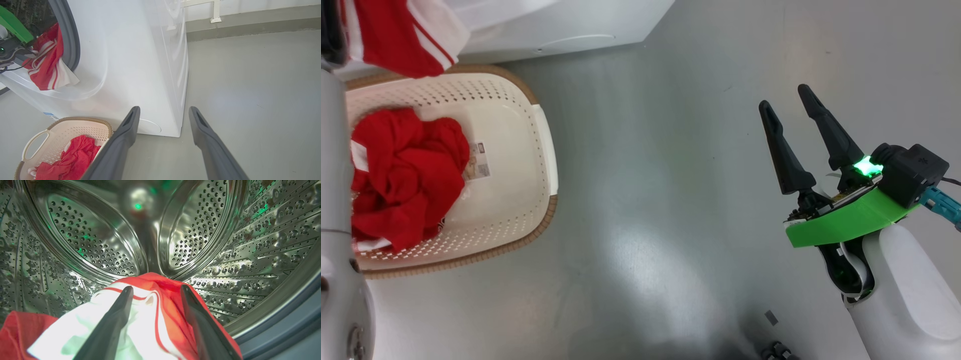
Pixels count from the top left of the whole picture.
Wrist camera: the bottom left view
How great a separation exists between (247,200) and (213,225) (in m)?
0.087

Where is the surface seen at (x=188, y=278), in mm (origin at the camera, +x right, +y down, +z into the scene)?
(91, 39, 384)

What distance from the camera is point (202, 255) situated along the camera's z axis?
1.185 feet

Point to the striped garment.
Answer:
(140,319)

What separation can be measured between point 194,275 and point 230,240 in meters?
0.135

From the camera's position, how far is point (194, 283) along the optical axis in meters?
0.356

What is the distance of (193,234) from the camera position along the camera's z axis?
0.336m

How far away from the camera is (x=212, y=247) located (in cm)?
34.4

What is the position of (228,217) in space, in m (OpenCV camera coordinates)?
(0.173, -0.125, 0.306)

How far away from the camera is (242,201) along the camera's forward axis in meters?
0.276

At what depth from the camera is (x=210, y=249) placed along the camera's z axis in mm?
348

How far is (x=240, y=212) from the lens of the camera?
0.286 m

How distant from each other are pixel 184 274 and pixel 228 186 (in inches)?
9.89

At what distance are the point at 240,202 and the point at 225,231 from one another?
0.072 meters

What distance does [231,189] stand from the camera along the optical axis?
0.913ft
